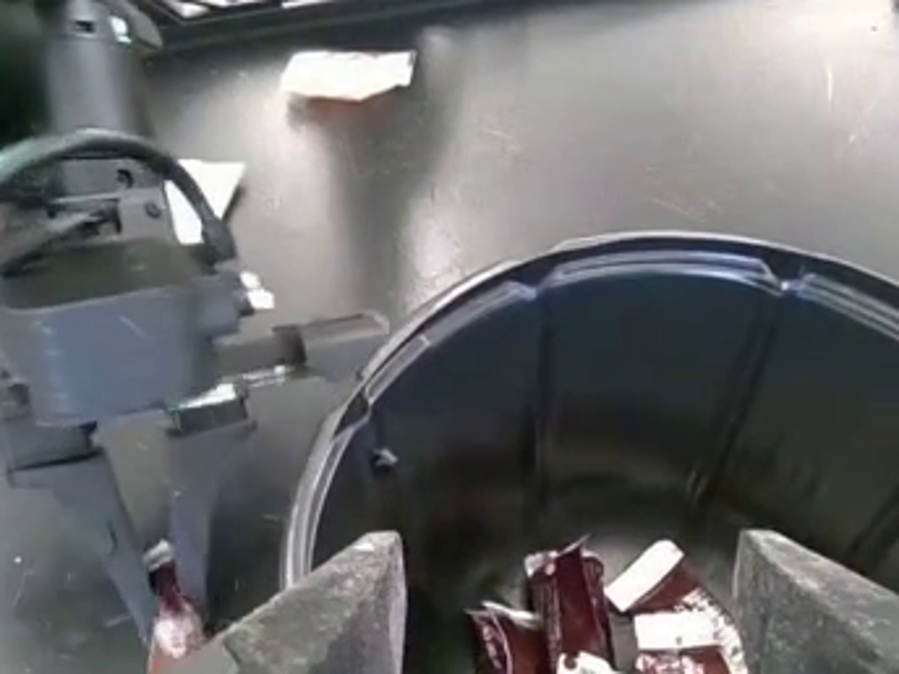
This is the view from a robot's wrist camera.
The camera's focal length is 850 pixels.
<question>Which horizontal side of the robot's hand does the black bucket at (688, 387) occupy in the photo?</question>
<answer>right</answer>
<question>Which side of the image would the dark brown candy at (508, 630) move toward on its way to the black bucket at (688, 387), the left or the right?</question>
<answer>right</answer>
<question>Would a 7 cm advance of the gripper leave its fingertips short of the spot where they're even with the black bucket at (688, 387)?</question>
<answer>Yes</answer>
<question>Should the dark brown candy go down or up in the frame in order to reach the black bucket at (688, 387)?</question>
<answer>up</answer>
